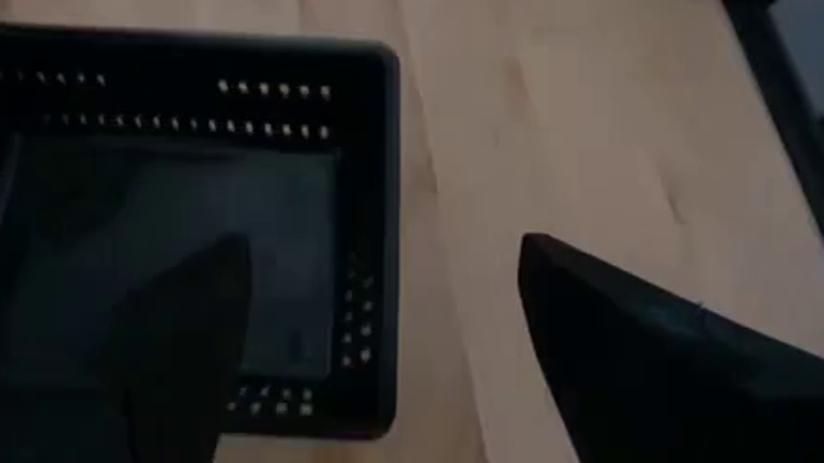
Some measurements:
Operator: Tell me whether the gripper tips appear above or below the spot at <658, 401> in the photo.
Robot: Above.
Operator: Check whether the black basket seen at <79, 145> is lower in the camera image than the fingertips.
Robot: No.
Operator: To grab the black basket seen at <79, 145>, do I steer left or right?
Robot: Left.
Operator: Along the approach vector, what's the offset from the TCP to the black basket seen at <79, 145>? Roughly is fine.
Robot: About 15 cm.
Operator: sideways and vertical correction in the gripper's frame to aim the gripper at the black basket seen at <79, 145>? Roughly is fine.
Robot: 12 cm to the left; 3 cm down.
